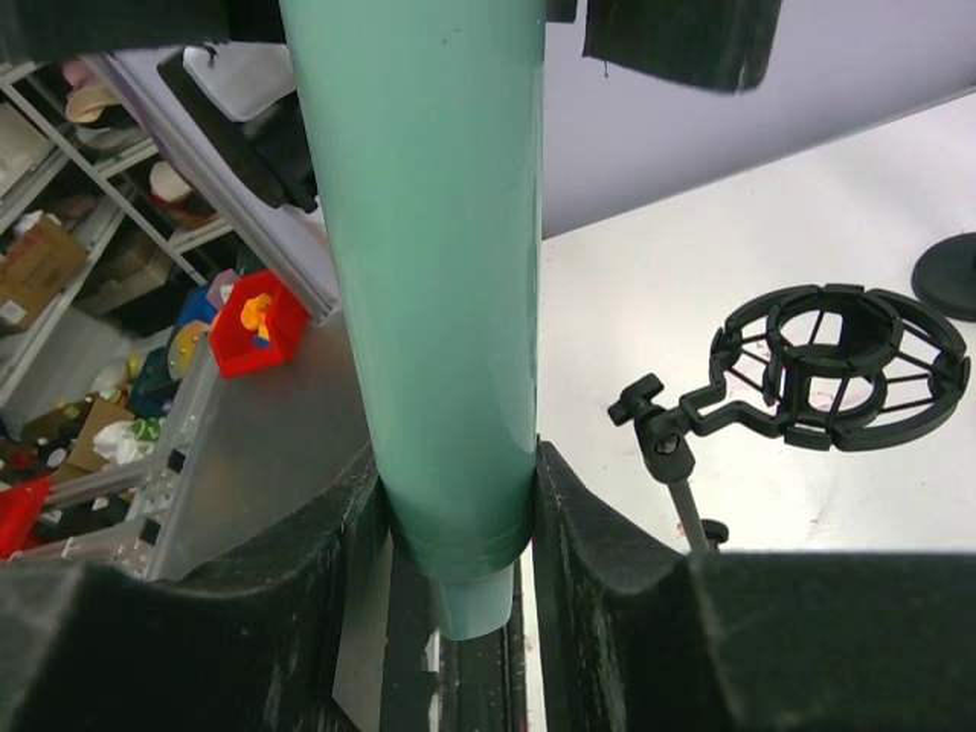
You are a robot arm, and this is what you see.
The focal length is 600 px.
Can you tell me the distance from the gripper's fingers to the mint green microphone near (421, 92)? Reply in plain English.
Straight-line range from the fingertips to the mint green microphone near (421, 92): 3.7 inches.
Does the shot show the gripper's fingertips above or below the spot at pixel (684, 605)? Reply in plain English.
In the shot, the gripper's fingertips are above the spot at pixel (684, 605).
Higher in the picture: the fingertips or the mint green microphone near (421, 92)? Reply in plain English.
The mint green microphone near (421, 92) is higher in the picture.
